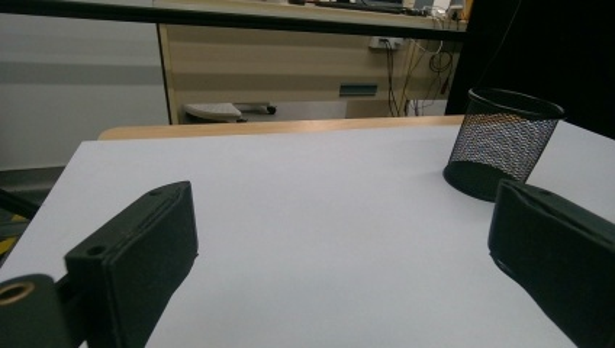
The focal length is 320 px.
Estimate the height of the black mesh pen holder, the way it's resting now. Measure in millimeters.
97 millimetres
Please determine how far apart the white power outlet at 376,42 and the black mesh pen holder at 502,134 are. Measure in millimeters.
1338 millimetres
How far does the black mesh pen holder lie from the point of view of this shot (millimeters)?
299 millimetres
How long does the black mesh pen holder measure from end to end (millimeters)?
124 millimetres
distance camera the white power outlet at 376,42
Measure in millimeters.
1494 millimetres
